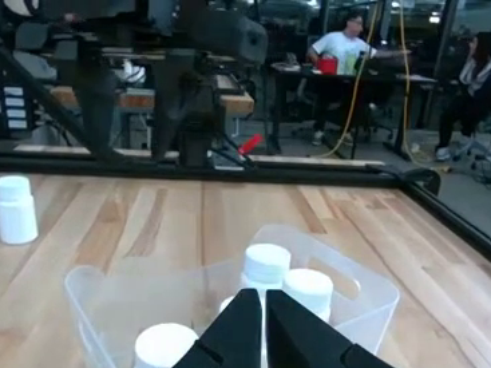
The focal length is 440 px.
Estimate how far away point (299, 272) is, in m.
0.318
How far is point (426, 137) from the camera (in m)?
4.521
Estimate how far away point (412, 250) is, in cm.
54.9
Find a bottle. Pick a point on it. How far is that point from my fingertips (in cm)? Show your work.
Where the fingertips would meet: at (273, 314), depth ≈ 10.9 cm
Bottle: at (14, 200), depth ≈ 48.0 cm
Ahead = object depth − fingertip depth = 48.0 − 10.9 = 37.1 cm
Right of the fingertips ≈ -25.0 cm
Down from the fingertips ≈ -6.2 cm
Distance = √(ahead² + right² + down²) = √(37.1² + (-25.0)² + (-6.2)²) = 45.2 cm
